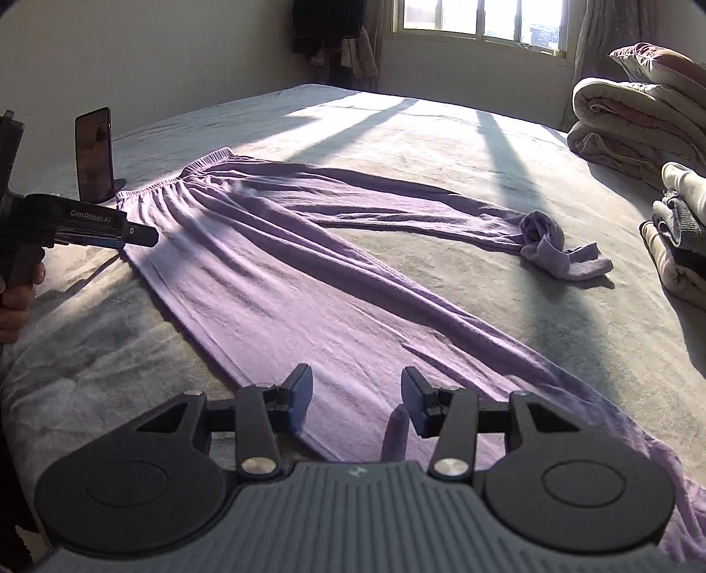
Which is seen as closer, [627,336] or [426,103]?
[627,336]

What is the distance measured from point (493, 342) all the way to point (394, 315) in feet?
0.219

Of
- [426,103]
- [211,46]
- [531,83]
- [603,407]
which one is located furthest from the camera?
[531,83]

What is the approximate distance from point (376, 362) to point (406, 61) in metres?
2.709

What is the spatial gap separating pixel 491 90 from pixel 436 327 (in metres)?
2.489

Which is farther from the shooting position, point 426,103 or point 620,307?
point 426,103

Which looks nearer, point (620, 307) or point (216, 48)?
point (620, 307)

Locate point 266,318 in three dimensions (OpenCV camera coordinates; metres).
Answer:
(-0.059, 0.017, 0.212)

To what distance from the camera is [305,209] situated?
1.107 feet

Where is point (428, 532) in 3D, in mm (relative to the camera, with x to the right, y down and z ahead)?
(12, 38, 41)

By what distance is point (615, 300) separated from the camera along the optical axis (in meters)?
0.235

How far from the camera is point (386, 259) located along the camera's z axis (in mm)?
268

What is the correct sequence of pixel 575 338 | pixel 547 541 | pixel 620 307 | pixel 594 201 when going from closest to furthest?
pixel 547 541 → pixel 575 338 → pixel 620 307 → pixel 594 201

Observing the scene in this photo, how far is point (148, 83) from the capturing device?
4.099 feet

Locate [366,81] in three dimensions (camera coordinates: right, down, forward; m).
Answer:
(0.088, -1.714, 2.255)

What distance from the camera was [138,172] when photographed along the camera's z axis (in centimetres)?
49.7

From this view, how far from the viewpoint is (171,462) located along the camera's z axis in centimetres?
5.1

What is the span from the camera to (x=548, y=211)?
0.372 m

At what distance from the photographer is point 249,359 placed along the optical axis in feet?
0.606

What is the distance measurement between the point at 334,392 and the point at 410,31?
280.6 centimetres

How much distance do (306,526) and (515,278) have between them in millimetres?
262

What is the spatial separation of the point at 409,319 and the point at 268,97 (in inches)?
59.69

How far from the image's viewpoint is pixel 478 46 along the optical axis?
1.793 m
